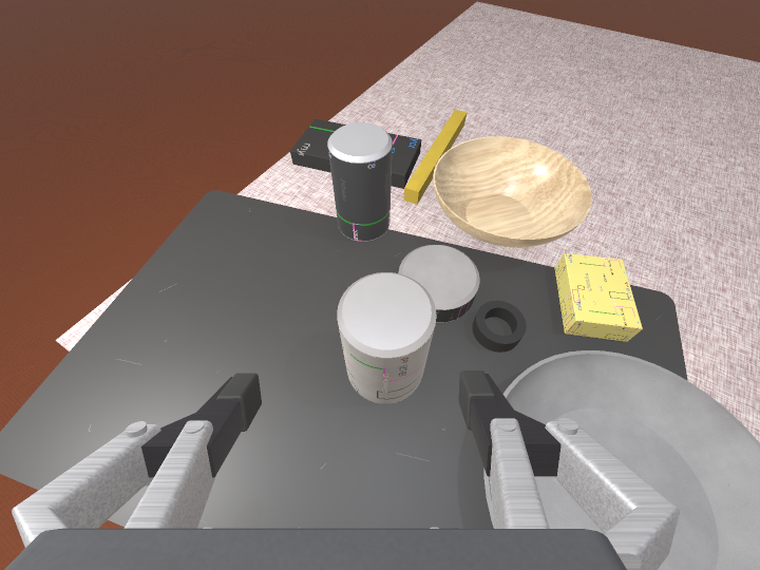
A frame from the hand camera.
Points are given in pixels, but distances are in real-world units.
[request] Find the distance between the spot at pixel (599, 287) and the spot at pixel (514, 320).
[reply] approx. 96 mm
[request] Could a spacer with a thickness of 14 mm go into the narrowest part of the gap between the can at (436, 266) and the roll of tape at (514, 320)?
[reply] no
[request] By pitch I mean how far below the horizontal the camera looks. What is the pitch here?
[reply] approx. 55 degrees
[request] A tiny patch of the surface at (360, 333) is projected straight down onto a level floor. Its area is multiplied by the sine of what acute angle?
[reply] approx. 90 degrees
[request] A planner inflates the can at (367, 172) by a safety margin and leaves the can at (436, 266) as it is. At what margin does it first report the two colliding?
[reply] approx. 57 mm
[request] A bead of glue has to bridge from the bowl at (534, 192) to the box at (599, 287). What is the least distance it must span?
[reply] approx. 18 mm
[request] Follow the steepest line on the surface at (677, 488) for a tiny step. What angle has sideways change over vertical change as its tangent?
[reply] approx. 90 degrees
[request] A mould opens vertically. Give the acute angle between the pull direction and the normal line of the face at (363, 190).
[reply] approx. 90 degrees
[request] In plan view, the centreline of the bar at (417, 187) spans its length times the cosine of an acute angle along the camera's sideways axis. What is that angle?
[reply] approx. 65 degrees
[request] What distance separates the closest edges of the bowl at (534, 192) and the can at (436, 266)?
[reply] approx. 21 mm
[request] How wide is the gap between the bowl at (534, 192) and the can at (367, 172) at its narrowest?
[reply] approx. 50 mm
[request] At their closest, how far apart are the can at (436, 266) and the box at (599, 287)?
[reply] approx. 93 mm
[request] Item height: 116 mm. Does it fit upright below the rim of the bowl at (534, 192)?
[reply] no
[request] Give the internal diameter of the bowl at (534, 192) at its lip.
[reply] approx. 176 mm
